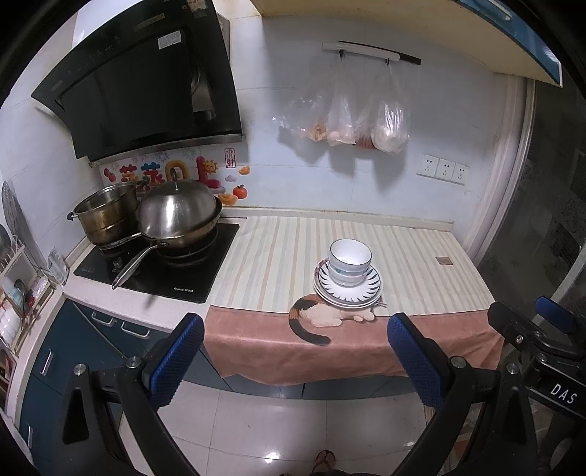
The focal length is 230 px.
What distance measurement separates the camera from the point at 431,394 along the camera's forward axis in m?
0.06

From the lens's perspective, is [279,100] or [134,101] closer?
[134,101]

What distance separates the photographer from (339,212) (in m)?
0.94

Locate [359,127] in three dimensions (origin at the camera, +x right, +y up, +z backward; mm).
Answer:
(218, 405, -654)

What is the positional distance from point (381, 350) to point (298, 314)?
244 millimetres

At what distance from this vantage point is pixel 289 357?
1.745ft

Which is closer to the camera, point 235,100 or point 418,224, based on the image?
point 235,100

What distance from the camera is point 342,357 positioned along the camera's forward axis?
0.53 meters

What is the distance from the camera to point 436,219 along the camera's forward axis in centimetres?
92.5

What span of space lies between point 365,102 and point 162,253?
0.85 metres

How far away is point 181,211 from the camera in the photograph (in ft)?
1.99

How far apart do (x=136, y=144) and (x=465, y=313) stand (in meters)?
1.37

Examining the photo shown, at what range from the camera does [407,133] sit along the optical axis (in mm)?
596

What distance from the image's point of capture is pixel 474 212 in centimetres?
80.2

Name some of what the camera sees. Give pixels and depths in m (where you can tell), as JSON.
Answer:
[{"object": "black cooktop", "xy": [190, 278], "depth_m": 0.663}, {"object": "pink cloth", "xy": [352, 352], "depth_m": 0.514}, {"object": "lidded steel wok", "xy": [180, 216], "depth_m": 0.604}, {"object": "steel pot", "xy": [106, 216], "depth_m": 0.607}, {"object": "dish rack", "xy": [15, 289]}]

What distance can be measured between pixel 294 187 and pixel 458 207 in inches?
31.50

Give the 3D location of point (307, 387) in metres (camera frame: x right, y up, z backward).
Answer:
(0.052, -0.578, -0.800)

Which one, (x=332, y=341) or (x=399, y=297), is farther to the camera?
(x=399, y=297)
